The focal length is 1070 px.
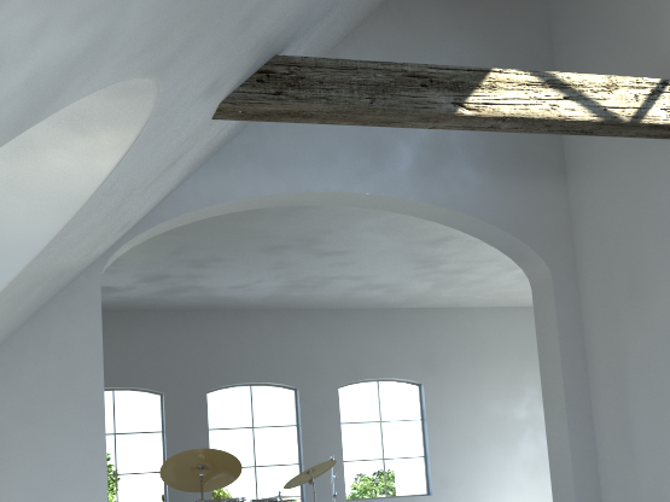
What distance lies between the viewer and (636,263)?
5.70m

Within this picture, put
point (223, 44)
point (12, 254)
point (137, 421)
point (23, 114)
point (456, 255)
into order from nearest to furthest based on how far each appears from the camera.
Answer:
1. point (23, 114)
2. point (223, 44)
3. point (12, 254)
4. point (456, 255)
5. point (137, 421)

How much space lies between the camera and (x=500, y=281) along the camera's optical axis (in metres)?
10.5

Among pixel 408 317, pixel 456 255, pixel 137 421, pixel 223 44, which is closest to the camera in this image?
pixel 223 44

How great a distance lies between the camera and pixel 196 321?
10816 millimetres

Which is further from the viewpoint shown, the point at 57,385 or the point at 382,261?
the point at 382,261

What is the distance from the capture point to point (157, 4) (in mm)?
2593

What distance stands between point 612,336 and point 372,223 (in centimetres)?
252

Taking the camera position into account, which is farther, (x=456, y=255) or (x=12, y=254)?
(x=456, y=255)

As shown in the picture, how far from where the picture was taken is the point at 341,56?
243 inches

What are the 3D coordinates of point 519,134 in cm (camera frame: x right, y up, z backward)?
(109, 69, -639)

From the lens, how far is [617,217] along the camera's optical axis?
19.3 ft

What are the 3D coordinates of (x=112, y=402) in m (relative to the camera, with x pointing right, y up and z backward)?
(-2.19, -1.49, -10.48)

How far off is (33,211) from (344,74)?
5.01ft

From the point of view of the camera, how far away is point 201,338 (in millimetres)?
10785

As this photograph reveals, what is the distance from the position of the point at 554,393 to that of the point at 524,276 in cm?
423

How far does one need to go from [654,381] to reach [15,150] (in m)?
3.46

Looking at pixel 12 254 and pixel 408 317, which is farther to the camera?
pixel 408 317

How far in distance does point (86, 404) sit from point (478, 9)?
3.28 m

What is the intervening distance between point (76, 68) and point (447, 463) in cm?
932

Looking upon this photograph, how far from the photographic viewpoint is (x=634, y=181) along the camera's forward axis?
18.8 feet

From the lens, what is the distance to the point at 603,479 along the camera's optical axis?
19.6 ft

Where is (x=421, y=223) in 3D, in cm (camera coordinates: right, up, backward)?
(65, 20, -808)
